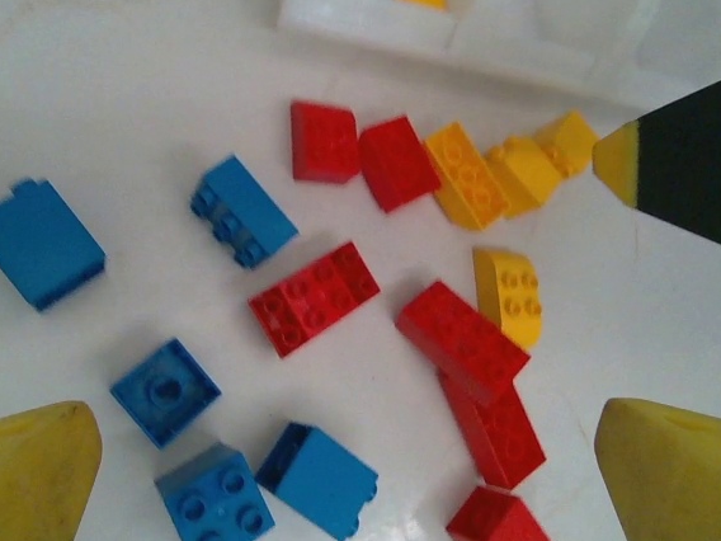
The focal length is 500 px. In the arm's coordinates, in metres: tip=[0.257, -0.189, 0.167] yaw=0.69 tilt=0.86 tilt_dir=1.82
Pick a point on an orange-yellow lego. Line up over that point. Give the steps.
Orange-yellow lego: at (471, 197)
Going straight down, the gripper lands at: (206, 413)
Gap right in the image: about 0.147 m
Gap up in the image: about 0.120 m
Image right, in the arm's axes = (cos(yaw), sin(yaw)) = (cos(0.69), sin(0.69)) = (0.771, 0.637)
Image up, in the arm's axes = (-sin(yaw), cos(yaw)) = (-0.637, 0.771)
Move = gap right * image right + gap up * image up = 0.147 * (0.771, 0.637) + 0.120 * (-0.637, 0.771) = (0.037, 0.186) m
Goal = tip + move = (0.257, -0.189) + (0.037, 0.186) = (0.294, -0.003) m
Distance to move = sqrt(0.037^2 + 0.186^2) = 0.190 m
Lined up to begin with (within 0.02 m)? 0.190 >= 0.02, so no
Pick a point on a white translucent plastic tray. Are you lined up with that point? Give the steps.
White translucent plastic tray: at (623, 19)
Going straight down, the gripper lands at: (206, 413)
Gap right in the image: about 0.248 m
Gap up in the image: about 0.247 m
Image right, in the arm's axes = (cos(yaw), sin(yaw)) = (cos(0.69), sin(0.69)) = (0.771, 0.637)
Image up, in the arm's axes = (-sin(yaw), cos(yaw)) = (-0.637, 0.771)
Move = gap right * image right + gap up * image up = 0.248 * (0.771, 0.637) + 0.247 * (-0.637, 0.771) = (0.034, 0.348) m
Goal = tip + move = (0.257, -0.189) + (0.034, 0.348) = (0.291, 0.159) m
Distance to move = sqrt(0.034^2 + 0.348^2) = 0.350 m
Lined up (within 0.02 m)? 0.350 >= 0.02, so no
